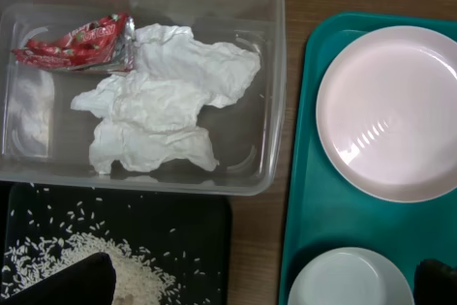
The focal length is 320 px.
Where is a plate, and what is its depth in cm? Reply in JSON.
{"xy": [406, 119], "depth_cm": 34.7}
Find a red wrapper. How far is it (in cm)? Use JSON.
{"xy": [94, 48], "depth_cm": 31.7}
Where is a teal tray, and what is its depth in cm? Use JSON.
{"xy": [446, 229], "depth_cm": 34.6}
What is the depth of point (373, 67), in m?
0.347
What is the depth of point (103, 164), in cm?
32.1
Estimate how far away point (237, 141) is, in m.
0.349
